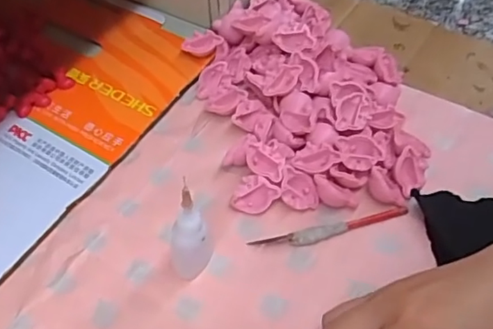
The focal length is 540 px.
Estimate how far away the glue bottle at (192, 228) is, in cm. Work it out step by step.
Edges: (184, 177), (183, 279)
True span across the line of sight ~ 6.8 cm
Span in the image = sqrt((184 - 183)**2 + (279 - 177)**2) = 102 px
Depth = focal length * true span / span in the image = 540 * 6.8 / 102 = 36.0 cm
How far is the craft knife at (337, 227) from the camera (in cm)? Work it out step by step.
Edges: (249, 245), (405, 208)
True span across the line of sight ~ 12.1 cm
Span in the image = sqrt((405 - 249)**2 + (245 - 208)**2) = 160 px
Depth = focal length * true span / span in the image = 540 * 12.1 / 160 = 40.8 cm
